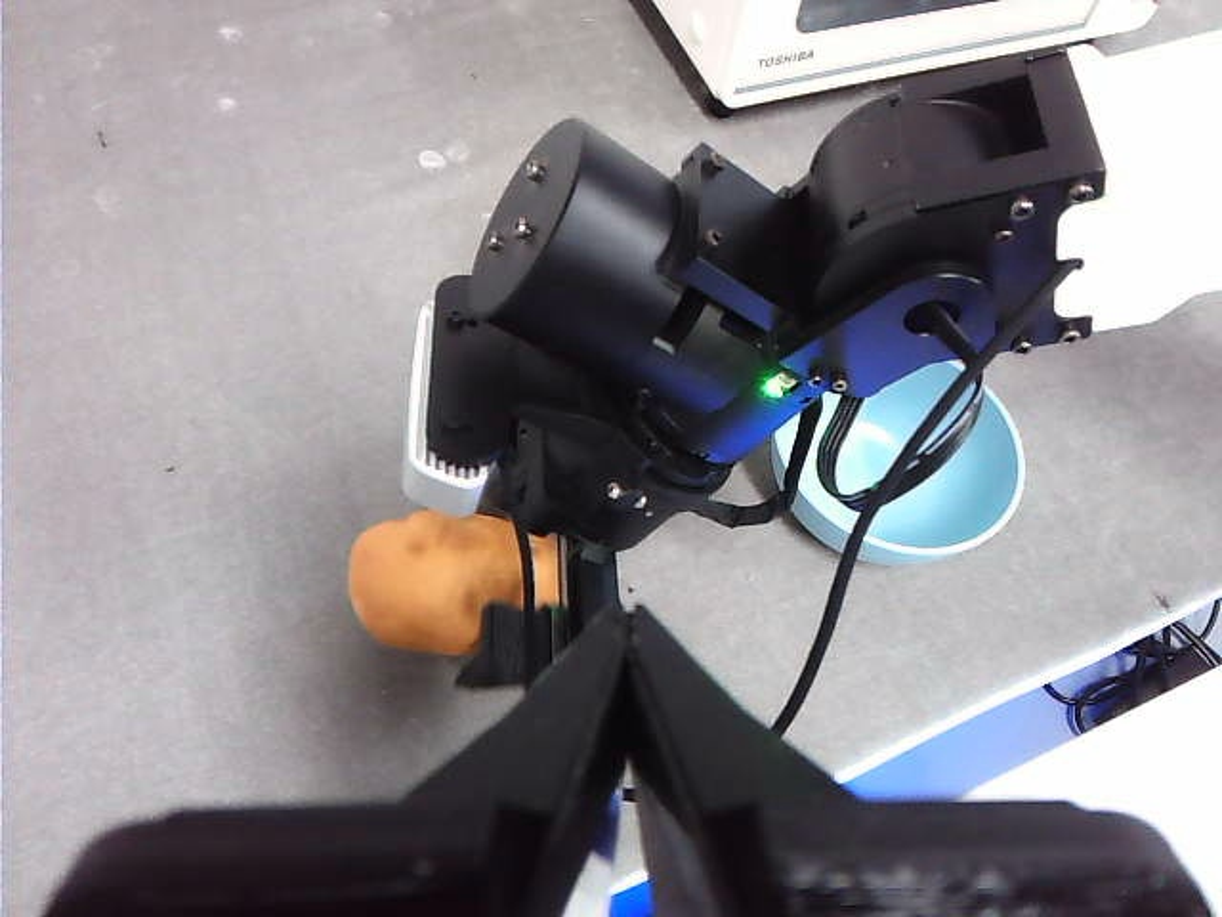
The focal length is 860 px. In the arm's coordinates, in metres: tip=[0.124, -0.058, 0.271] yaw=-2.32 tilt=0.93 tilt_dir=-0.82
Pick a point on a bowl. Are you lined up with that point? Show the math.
Bowl: pixel (957, 499)
Spot straight below the gripper: (571, 893)
Gap right in the image ≈ 0.182 m
Gap up in the image ≈ 0.168 m
Image right, in the arm's axes = (cos(yaw), sin(yaw)) = (cos(-2.32), sin(-2.32)) = (-0.681, -0.732)
Image up, in the arm's axes = (-sin(yaw), cos(yaw)) = (0.732, -0.681)
Move = gap right × image right + gap up × image up = 0.182 × (-0.681, -0.732) + 0.168 × (0.732, -0.681) = (-0.001, -0.248) m
Goal = tip + move = (0.124, -0.058) + (-0.001, -0.248) = (0.123, -0.306) m
Length of the move = √((-0.001)² + (-0.248)²) = 0.248 m
Lined up (within 0.02 m)? 0.248 ≥ 0.02, so no
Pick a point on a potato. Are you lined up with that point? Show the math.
Potato: pixel (424, 583)
Spot straight below the gripper: (571, 893)
Gap right in the image ≈ -0.063 m
Gap up in the image ≈ 0.105 m
Image right, in the arm's axes = (cos(yaw), sin(yaw)) = (cos(-2.32), sin(-2.32)) = (-0.681, -0.732)
Image up, in the arm's axes = (-sin(yaw), cos(yaw)) = (0.732, -0.681)
Move = gap right × image right + gap up × image up = -0.063 × (-0.681, -0.732) + 0.105 × (0.732, -0.681) = (0.120, -0.025) m
Goal = tip + move = (0.124, -0.058) + (0.120, -0.025) = (0.244, -0.083) m
Length of the move = √(0.120² + (-0.025)²) = 0.123 m
Lined up (within 0.02 m)? 0.123 ≥ 0.02, so no
